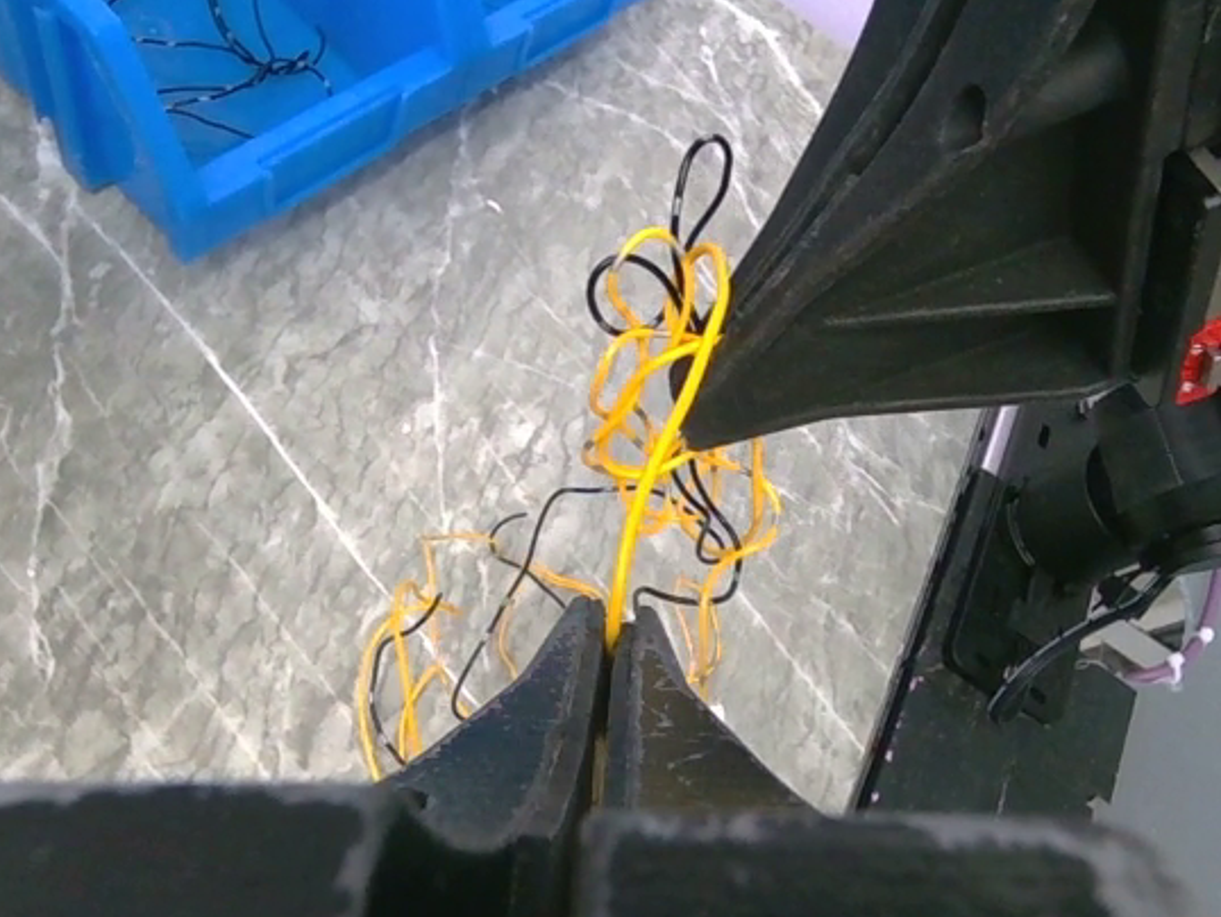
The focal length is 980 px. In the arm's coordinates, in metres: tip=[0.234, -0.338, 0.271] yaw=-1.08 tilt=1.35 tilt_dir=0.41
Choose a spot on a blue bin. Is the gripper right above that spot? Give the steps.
Blue bin: at (225, 76)
Where the gripper would land: (400, 824)
Error right in the picture ~ -0.121 m
Error up in the picture ~ 0.315 m
Picture right, in the arm's axes = (cos(yaw), sin(yaw)) = (cos(-1.08), sin(-1.08)) = (0.471, -0.882)
Picture up, in the arm's axes = (-sin(yaw), cos(yaw)) = (0.882, 0.471)
Move = error right * picture right + error up * picture up = -0.121 * (0.471, -0.882) + 0.315 * (0.882, 0.471) = (0.221, 0.255) m
Target = tip + move = (0.234, -0.338) + (0.221, 0.255) = (0.455, -0.083) m
Length of the move = sqrt(0.221**2 + 0.255**2) = 0.337 m
Lined up (within 0.02 m)? 0.337 >= 0.02, so no
